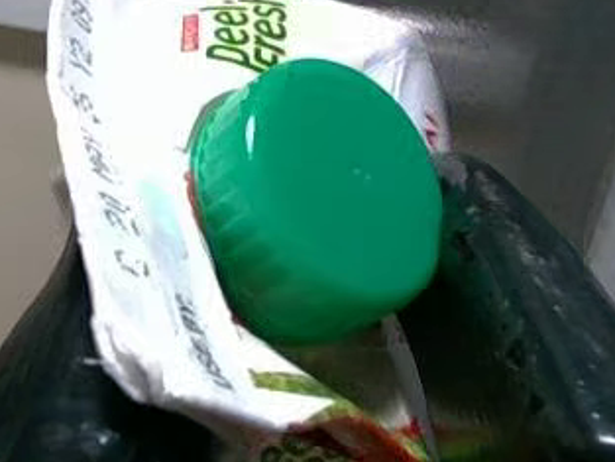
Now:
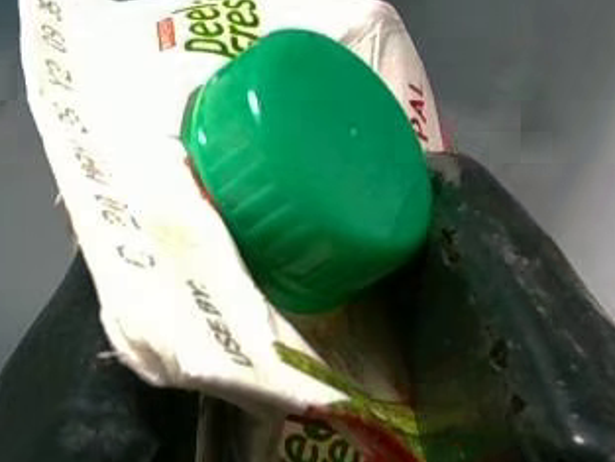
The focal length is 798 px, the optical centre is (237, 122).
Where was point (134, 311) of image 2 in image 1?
on the gripper
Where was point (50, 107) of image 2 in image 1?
on the gripper
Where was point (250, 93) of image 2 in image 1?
moved
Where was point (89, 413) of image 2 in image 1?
on the gripper
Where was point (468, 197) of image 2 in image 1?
on the gripper
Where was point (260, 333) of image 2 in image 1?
on the gripper
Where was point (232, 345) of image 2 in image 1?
on the gripper
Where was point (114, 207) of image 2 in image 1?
on the gripper
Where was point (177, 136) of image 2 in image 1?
moved
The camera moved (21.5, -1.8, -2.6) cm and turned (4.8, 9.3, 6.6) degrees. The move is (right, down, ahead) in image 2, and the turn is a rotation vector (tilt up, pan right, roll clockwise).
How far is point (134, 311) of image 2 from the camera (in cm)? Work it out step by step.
Same point in image 1: it moves with the camera, so can't triangulate
Estimated depth ≈ 6.1 cm
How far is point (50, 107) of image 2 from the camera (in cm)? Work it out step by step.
Same point in image 1: it moves with the camera, so can't triangulate
Estimated depth ≈ 7.8 cm
